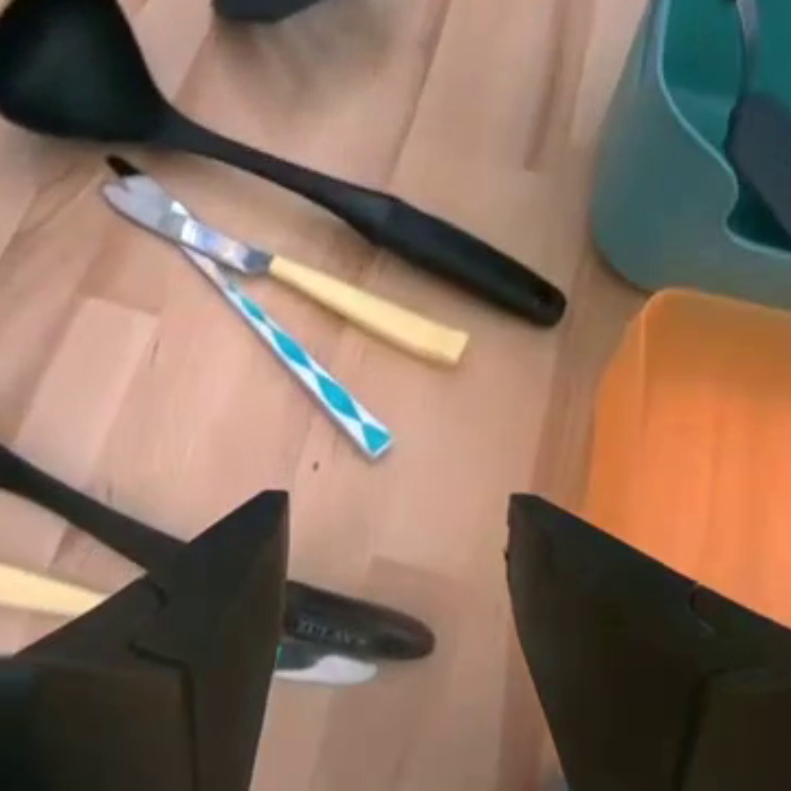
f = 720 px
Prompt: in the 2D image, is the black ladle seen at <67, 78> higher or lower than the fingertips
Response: higher

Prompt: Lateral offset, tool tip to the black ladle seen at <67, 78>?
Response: left 15.8 centimeters

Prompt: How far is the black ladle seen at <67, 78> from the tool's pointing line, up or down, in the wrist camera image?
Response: up 8.5 centimeters

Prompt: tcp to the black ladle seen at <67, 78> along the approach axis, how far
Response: 32.1 centimeters

